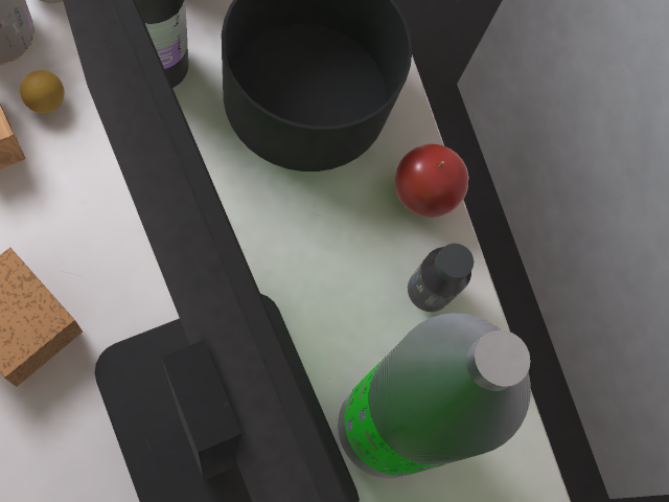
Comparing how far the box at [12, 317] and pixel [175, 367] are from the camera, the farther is the box at [12, 317].
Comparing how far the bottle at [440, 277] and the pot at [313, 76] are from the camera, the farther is the pot.
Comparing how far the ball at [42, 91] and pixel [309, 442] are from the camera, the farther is the ball at [42, 91].
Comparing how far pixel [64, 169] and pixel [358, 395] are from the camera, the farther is pixel [64, 169].
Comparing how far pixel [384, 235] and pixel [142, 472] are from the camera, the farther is pixel [384, 235].
